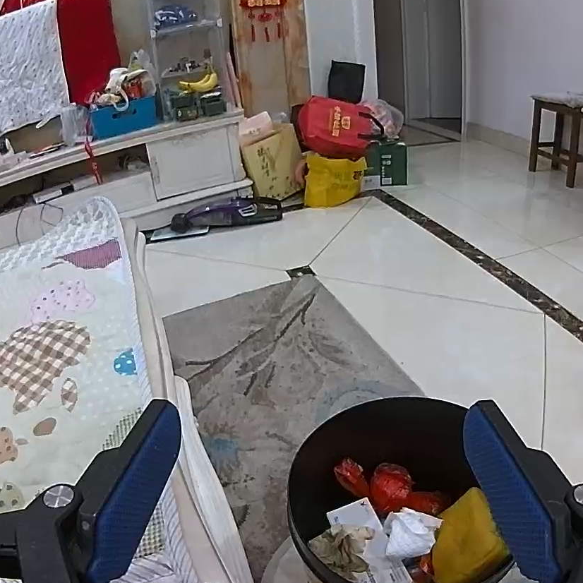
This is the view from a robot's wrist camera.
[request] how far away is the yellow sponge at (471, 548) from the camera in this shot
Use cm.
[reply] The z-distance from the camera to the yellow sponge at (471, 548) is 29.2 cm.
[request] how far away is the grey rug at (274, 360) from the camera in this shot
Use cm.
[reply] The z-distance from the camera to the grey rug at (274, 360) is 108.5 cm.
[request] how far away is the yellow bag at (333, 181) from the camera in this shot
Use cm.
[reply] The z-distance from the camera to the yellow bag at (333, 181) is 190.7 cm.
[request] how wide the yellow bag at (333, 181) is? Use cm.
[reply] The yellow bag at (333, 181) has a width of 25.1 cm.
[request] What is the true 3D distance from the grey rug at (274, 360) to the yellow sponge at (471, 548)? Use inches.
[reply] The direct distance between the grey rug at (274, 360) and the yellow sponge at (471, 548) works out to 32.5 in.
